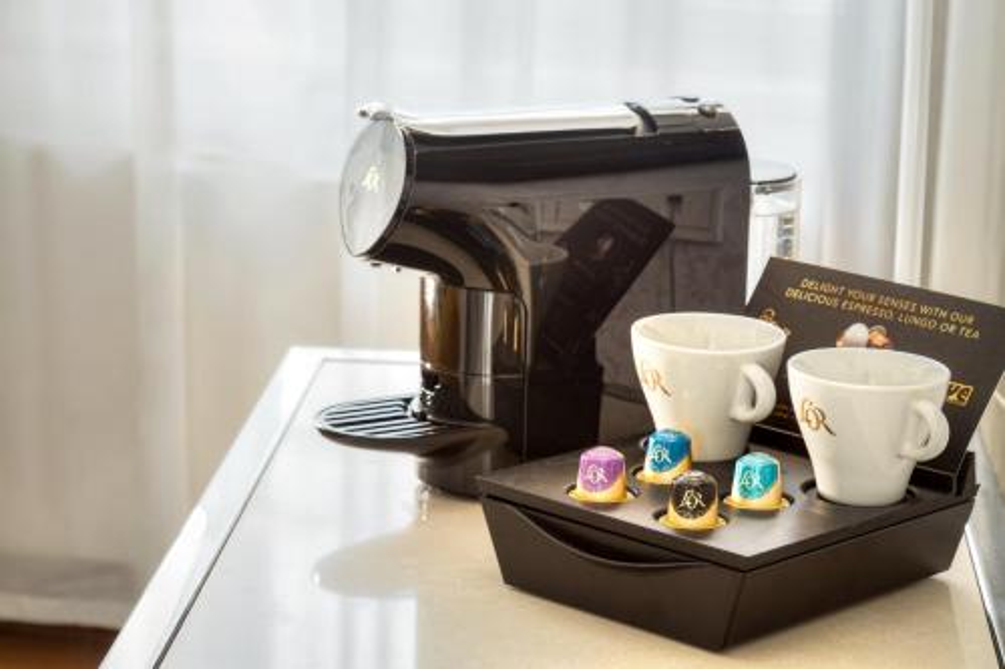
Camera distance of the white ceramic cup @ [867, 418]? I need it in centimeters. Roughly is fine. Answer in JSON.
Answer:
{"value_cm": 138}
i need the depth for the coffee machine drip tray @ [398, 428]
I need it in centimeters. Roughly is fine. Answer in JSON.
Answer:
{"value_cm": 158}
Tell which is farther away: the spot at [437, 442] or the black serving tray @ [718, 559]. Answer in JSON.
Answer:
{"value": "spot at [437, 442]"}
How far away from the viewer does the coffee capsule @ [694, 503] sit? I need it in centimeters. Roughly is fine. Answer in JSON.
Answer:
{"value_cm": 135}
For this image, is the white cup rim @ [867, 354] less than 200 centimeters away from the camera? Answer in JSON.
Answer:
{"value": true}
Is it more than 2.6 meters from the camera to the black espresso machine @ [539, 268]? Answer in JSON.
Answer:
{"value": false}
